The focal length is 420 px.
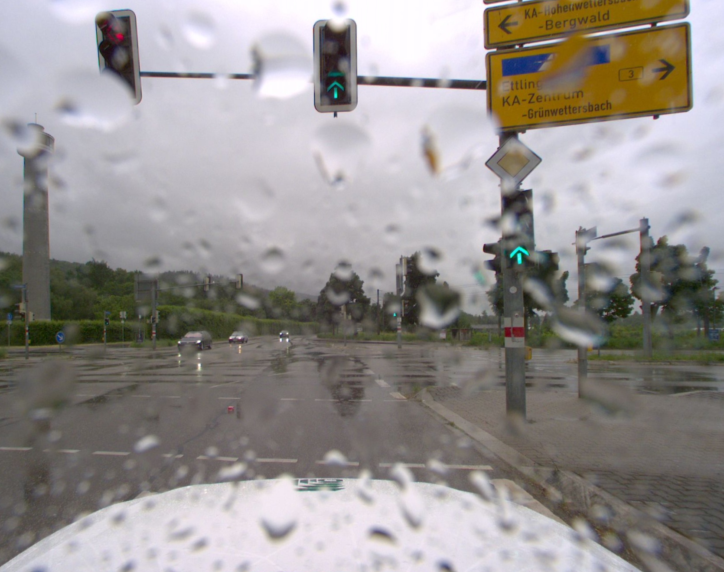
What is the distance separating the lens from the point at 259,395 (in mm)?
8944

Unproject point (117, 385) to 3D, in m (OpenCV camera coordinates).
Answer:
(-6.72, 2.68, 10.51)

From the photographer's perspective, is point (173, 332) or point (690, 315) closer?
point (173, 332)

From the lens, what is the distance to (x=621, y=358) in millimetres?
17521

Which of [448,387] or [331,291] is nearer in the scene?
[448,387]

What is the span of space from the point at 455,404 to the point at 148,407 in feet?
19.2

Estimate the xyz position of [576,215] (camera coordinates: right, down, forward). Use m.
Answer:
(3.12, -1.00, 6.89)

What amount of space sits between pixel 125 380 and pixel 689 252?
138ft

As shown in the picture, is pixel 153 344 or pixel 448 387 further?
pixel 153 344

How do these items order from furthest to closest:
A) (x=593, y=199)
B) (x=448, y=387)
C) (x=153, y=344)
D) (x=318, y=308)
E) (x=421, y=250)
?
1. (x=318, y=308)
2. (x=421, y=250)
3. (x=153, y=344)
4. (x=448, y=387)
5. (x=593, y=199)

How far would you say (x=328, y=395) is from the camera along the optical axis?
29.8ft

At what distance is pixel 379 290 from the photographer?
64310 mm

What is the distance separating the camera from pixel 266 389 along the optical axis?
9835 mm

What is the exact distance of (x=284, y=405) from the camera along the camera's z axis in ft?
25.9

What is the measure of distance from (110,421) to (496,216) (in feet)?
23.0

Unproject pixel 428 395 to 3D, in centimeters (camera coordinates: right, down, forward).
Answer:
(130, 225, 881)

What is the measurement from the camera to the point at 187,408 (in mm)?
7465

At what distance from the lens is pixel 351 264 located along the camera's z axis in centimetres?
5441

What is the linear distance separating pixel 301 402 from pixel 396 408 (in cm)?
193

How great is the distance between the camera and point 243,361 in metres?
18.3

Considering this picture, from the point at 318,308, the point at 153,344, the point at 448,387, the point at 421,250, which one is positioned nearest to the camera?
the point at 448,387

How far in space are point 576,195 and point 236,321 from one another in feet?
225

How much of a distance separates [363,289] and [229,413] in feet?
152
